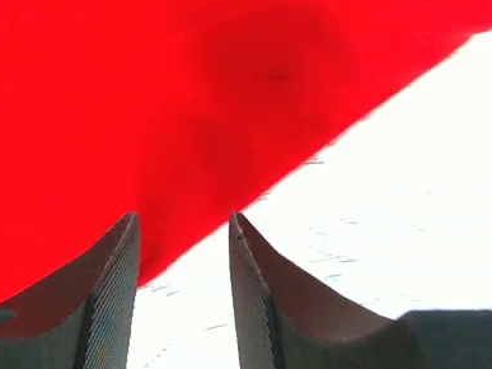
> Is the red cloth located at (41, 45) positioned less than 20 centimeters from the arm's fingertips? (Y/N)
Y
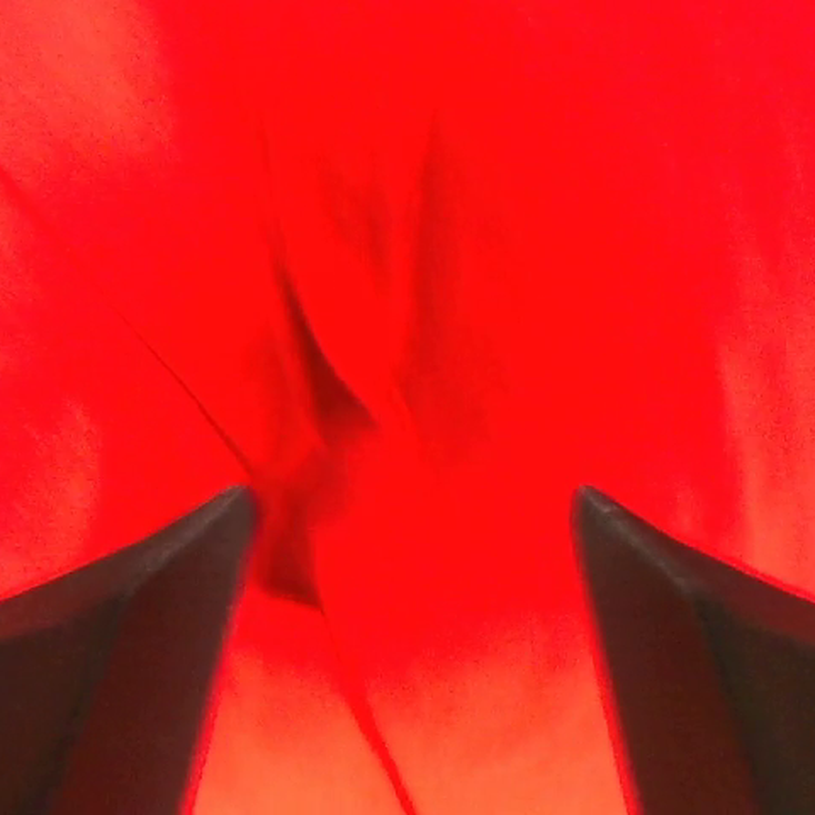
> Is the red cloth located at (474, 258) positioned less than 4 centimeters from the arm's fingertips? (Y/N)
N
